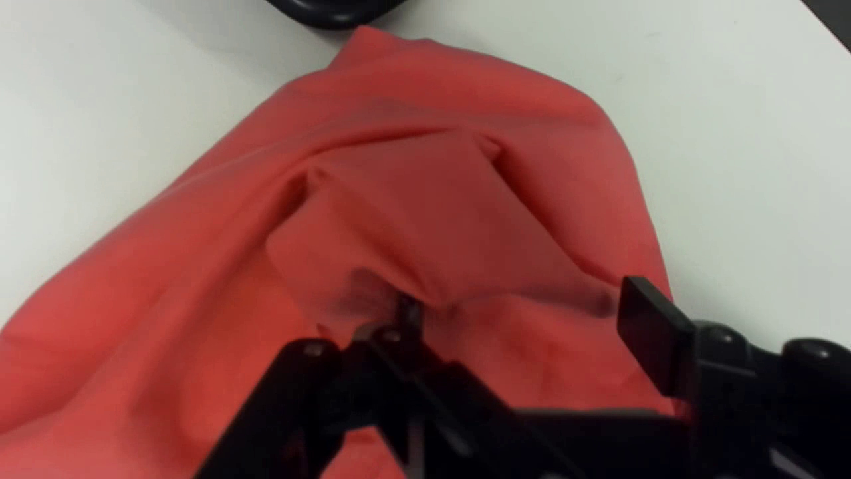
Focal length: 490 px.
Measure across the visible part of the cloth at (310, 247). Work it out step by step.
Physical size ≈ 23.5 cm
Edge pixels: (45, 284), (643, 202)
Apparent size = sqrt((643 - 45)^2 + (284 - 202)^2) = 604 px
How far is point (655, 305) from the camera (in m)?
0.140
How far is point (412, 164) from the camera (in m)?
0.146
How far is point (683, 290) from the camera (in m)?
0.300
